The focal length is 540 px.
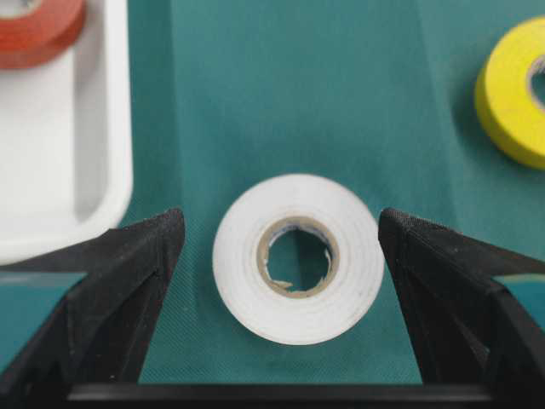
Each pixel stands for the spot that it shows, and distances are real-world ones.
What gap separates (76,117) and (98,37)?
0.047 meters

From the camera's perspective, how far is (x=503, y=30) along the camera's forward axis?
11.03 inches

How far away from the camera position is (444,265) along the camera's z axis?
4.41 inches

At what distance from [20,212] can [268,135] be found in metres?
0.131

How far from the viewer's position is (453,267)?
4.27 inches

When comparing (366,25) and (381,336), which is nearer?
(381,336)

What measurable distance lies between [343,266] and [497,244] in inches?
3.03

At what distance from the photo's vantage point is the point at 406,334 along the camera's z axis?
24.6 cm

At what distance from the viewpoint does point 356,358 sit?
0.803 ft

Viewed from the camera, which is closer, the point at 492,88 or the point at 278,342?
the point at 278,342

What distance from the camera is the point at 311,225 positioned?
243 millimetres

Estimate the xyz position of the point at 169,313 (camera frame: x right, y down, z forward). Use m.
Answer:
(-0.045, 0.053, 0.255)

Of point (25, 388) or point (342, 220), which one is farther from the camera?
point (342, 220)

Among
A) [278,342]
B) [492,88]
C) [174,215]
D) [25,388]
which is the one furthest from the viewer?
[492,88]

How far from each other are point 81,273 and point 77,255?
13 millimetres

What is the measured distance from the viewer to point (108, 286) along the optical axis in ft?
0.364

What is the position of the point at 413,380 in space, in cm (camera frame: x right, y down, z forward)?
(6.6, 8.0, 24.1)

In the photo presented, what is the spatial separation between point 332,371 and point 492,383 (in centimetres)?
15.8

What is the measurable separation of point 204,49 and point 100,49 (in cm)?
5.7

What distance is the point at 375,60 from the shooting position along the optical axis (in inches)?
11.06

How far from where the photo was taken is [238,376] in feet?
0.808

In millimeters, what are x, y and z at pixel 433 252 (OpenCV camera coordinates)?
(37, 11, 118)

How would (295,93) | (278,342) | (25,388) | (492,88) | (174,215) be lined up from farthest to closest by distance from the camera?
(295,93) → (492,88) → (278,342) → (174,215) → (25,388)
